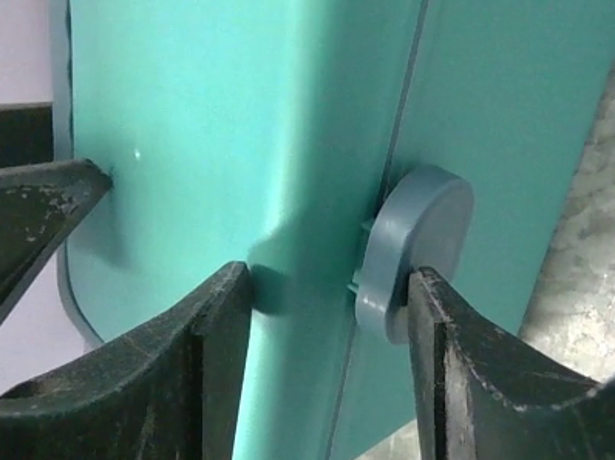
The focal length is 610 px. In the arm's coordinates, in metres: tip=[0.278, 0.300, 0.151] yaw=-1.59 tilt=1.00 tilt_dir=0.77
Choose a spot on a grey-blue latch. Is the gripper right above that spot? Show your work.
Grey-blue latch: pixel (421, 227)
Where the gripper would land: (345, 271)
Gap right in the picture ≈ 0.015 m
Gap up in the picture ≈ 0.012 m
Picture right, in the arm's axes = (cos(yaw), sin(yaw)) = (cos(-1.59), sin(-1.59)) = (-0.019, -1.000)
Picture up, in the arm's axes = (-sin(yaw), cos(yaw)) = (1.000, -0.019)
Move = gap right × picture right + gap up × picture up = 0.015 × (-0.019, -1.000) + 0.012 × (1.000, -0.019) = (0.012, -0.015) m
New position = tip + move = (0.278, 0.300) + (0.012, -0.015) = (0.290, 0.285) m
Distance to move = √(0.012² + (-0.015)²) = 0.019 m
Lined up (within 0.02 m)? 0.019 < 0.02, so yes
